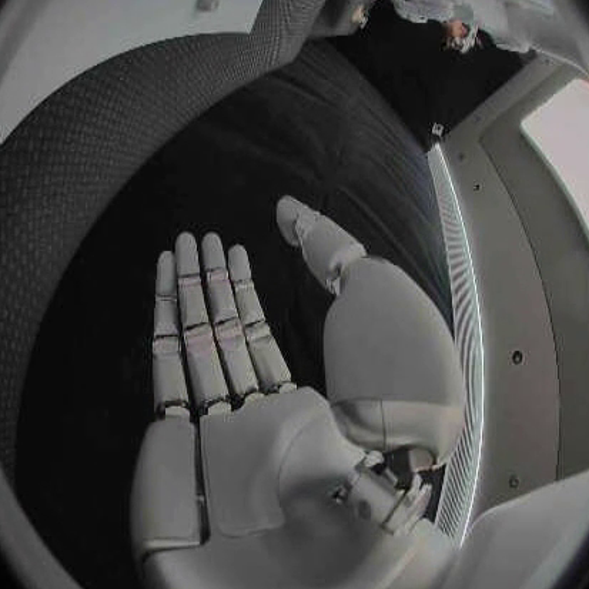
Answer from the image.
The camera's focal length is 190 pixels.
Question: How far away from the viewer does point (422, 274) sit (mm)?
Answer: Around 1285 mm.

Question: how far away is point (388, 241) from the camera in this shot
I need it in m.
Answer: About 1.132 m.

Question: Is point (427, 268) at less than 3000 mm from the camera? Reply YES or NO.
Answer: YES

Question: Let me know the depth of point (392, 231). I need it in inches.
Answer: Maybe 46.9 in.

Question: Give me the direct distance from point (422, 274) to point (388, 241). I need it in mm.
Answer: 439 mm or so.

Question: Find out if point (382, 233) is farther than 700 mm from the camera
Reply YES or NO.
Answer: YES

